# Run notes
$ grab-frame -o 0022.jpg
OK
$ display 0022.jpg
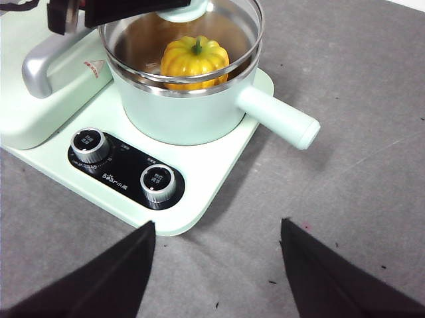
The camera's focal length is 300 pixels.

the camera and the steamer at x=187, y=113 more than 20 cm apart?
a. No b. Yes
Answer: b. Yes
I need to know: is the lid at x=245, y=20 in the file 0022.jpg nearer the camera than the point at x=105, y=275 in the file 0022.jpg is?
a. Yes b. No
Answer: b. No
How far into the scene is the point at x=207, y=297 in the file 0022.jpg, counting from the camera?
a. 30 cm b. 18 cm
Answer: a. 30 cm
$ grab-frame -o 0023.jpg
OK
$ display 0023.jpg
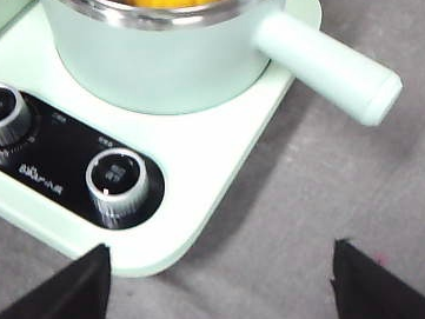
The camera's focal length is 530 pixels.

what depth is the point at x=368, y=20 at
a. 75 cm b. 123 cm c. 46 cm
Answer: c. 46 cm
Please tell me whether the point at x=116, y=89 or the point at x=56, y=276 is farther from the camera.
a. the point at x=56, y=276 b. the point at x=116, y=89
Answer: b. the point at x=116, y=89
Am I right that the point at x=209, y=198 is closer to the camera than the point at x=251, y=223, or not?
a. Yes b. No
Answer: a. Yes
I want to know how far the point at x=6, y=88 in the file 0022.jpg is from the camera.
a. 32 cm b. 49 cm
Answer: a. 32 cm
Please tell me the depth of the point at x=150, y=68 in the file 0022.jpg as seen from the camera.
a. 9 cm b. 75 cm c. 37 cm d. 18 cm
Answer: c. 37 cm
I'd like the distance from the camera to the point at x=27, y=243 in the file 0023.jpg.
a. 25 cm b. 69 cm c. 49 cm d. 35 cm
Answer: d. 35 cm
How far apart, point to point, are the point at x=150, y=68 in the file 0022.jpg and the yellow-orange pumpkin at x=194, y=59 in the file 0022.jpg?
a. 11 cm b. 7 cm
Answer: b. 7 cm
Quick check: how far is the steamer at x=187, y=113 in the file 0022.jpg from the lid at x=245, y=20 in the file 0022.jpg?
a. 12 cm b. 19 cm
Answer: a. 12 cm
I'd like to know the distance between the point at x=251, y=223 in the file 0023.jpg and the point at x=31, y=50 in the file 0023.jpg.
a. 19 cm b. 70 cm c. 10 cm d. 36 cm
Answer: a. 19 cm
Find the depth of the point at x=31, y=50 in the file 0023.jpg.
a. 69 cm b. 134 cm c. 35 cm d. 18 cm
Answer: c. 35 cm
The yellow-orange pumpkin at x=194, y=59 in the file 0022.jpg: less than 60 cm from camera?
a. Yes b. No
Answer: a. Yes
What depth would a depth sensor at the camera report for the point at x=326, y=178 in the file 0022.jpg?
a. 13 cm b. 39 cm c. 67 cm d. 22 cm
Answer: b. 39 cm
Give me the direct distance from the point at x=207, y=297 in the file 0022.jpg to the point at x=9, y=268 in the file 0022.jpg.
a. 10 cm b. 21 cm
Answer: b. 21 cm
